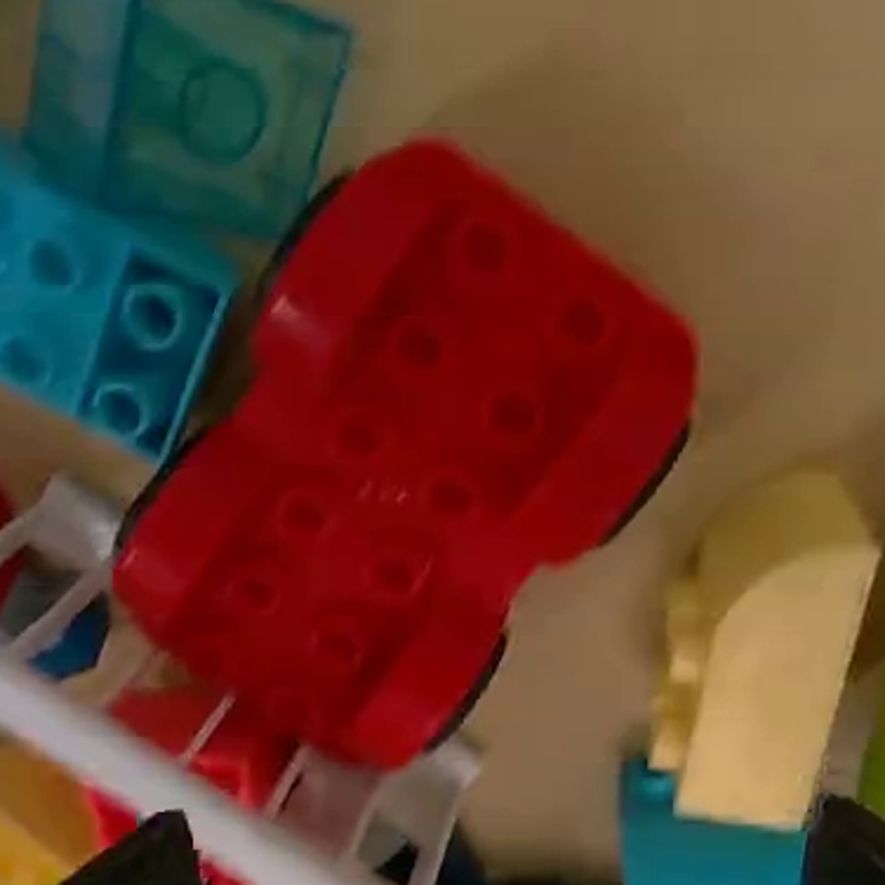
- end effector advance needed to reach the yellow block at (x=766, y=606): 4 centimeters.
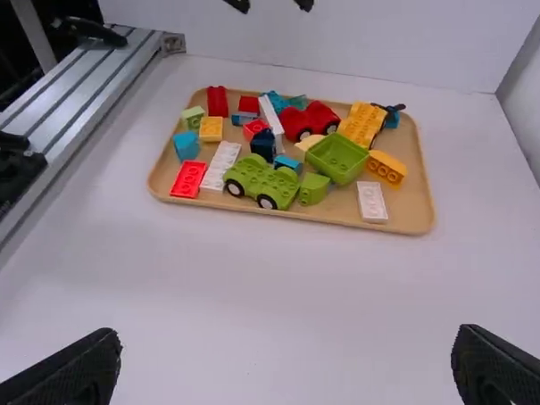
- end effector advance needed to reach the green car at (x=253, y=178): 36 centimeters.
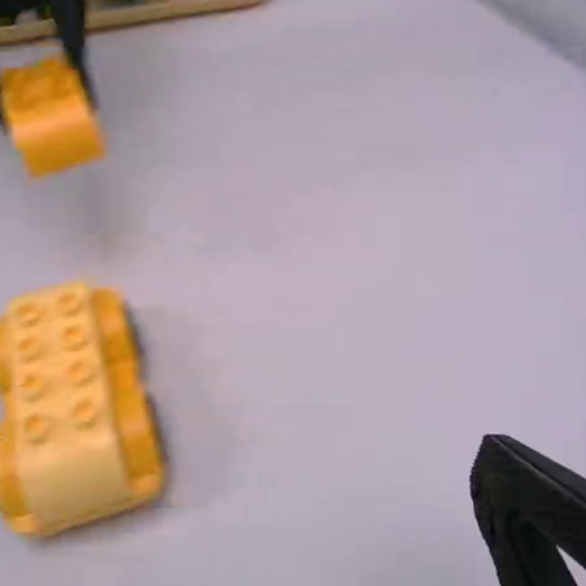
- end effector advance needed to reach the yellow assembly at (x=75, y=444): 6 centimeters.
